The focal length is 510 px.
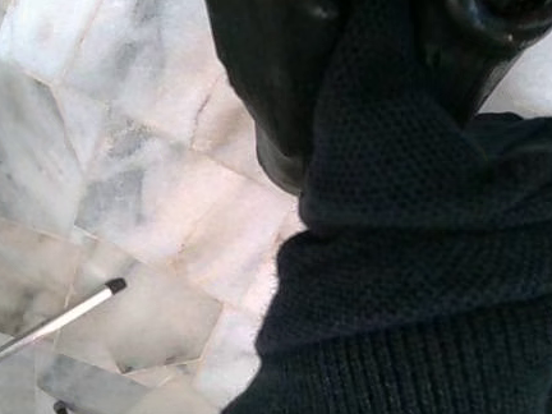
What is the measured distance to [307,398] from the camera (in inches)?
2.62

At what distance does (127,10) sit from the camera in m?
0.795

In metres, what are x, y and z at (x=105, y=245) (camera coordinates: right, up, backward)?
(-0.309, -0.072, -0.965)

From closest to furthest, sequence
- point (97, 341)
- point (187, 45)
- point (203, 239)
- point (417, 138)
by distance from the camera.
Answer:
point (417, 138)
point (187, 45)
point (203, 239)
point (97, 341)

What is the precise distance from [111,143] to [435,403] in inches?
34.67

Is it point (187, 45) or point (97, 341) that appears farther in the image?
point (97, 341)

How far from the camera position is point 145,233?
0.935 meters

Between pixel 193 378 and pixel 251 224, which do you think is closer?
pixel 251 224

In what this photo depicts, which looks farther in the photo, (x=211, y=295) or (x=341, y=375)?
(x=211, y=295)

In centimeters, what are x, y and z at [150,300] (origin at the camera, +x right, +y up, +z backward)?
(-23.7, -17.9, -99.3)

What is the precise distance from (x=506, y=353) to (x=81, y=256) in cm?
100.8

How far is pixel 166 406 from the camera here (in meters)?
1.108

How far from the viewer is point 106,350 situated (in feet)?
3.512

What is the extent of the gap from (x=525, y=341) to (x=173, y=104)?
818 millimetres

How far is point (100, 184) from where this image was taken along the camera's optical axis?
36.12 inches

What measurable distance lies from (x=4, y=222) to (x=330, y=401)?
1.059m

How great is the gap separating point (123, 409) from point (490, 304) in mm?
1216

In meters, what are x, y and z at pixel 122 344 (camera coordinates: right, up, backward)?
(-0.309, -0.278, -1.055)

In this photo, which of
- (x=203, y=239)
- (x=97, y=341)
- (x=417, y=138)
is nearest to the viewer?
(x=417, y=138)

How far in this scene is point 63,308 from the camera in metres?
1.049

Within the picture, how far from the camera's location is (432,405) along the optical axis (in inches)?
2.38

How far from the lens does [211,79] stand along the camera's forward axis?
2.650ft
